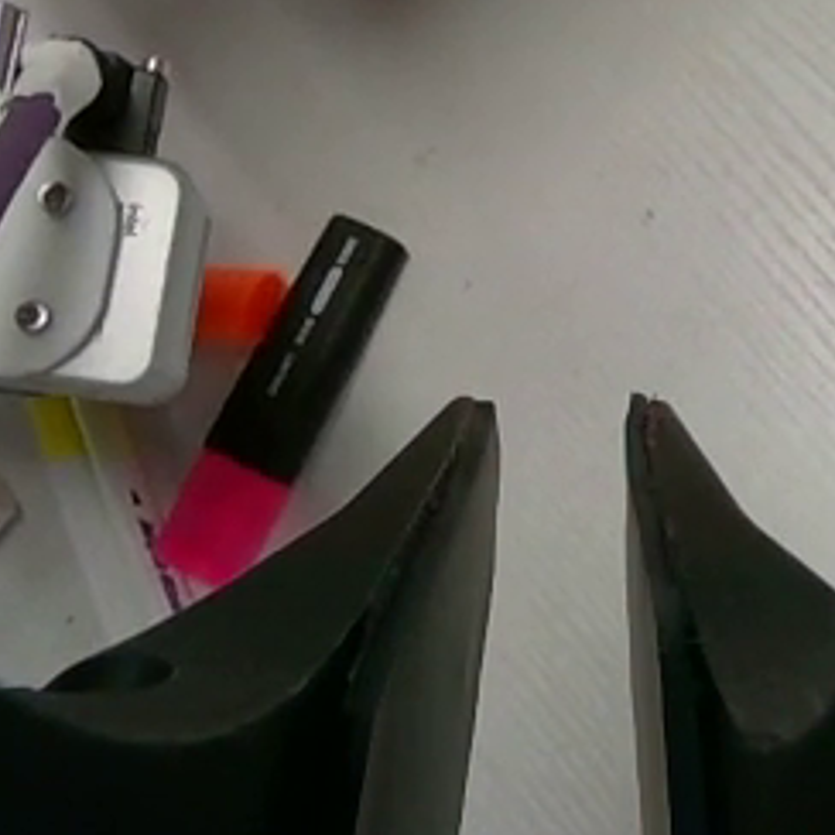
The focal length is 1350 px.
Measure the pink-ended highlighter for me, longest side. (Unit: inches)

4.1

